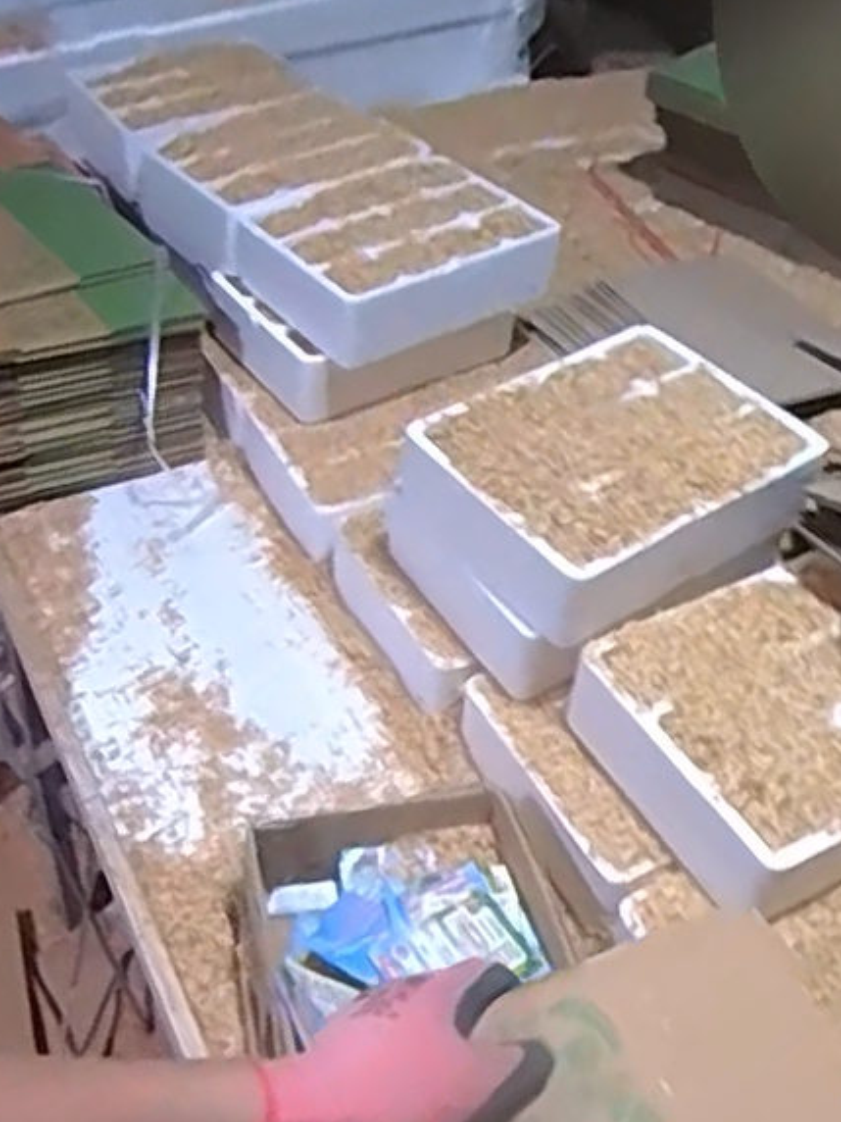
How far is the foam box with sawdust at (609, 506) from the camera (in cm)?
85.1
